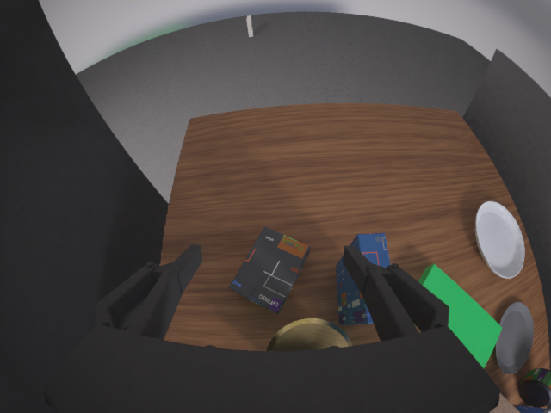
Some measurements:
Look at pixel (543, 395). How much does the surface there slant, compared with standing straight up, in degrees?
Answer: 0°
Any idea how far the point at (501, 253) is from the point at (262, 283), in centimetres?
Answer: 43.0 cm
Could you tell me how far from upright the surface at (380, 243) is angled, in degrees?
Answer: 90°
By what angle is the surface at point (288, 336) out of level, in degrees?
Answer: 0°
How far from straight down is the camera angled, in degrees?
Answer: 30°
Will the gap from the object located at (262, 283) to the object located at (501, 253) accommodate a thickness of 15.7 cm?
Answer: Yes
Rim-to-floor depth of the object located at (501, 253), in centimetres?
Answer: 1.5 cm
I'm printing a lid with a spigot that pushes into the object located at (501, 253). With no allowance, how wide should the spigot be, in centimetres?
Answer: 15.1 cm
